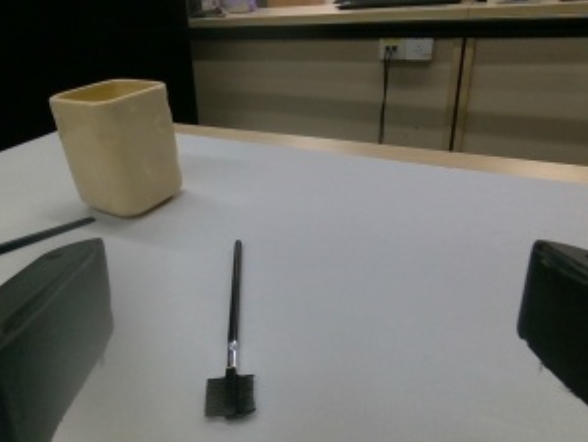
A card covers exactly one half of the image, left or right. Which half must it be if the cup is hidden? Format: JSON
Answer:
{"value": "left"}
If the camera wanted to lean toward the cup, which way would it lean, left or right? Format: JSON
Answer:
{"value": "left"}
